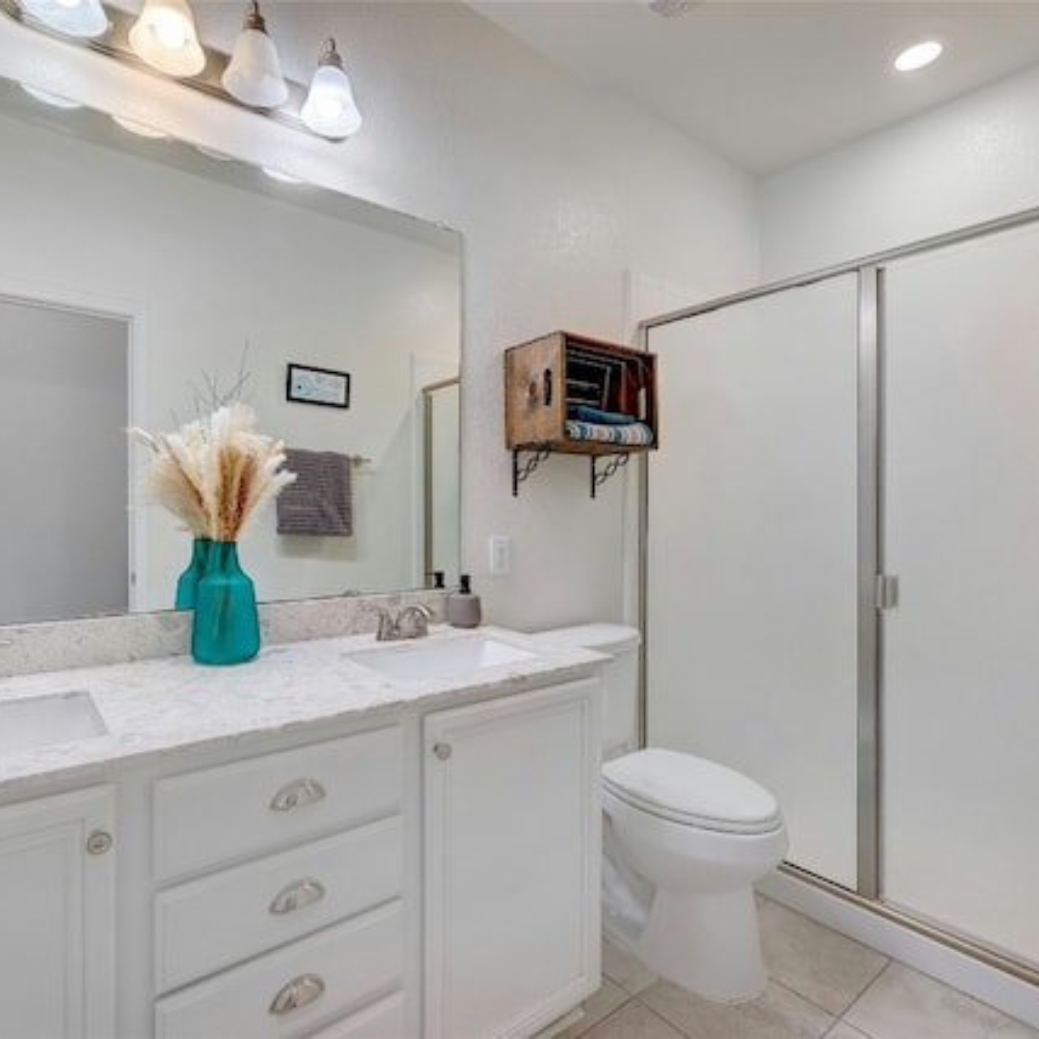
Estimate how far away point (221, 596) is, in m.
1.316
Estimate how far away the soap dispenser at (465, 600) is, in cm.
176.0
